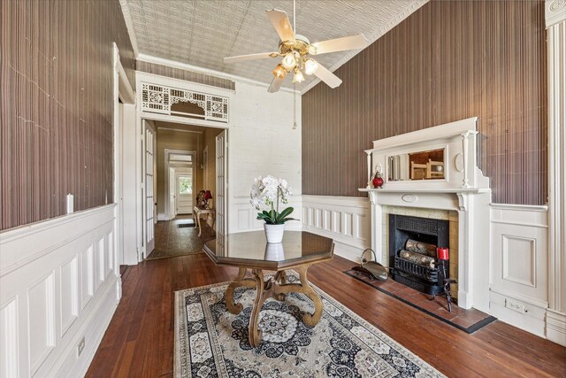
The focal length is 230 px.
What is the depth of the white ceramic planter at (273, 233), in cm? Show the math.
Opposite edges: (264, 229), (284, 229)
True span: about 17.2 cm
Apparent span = 284 - 264 = 20 px
Depth = focal length * true span / apparent span = 230 * 17.2 / 20 = 197.8 cm
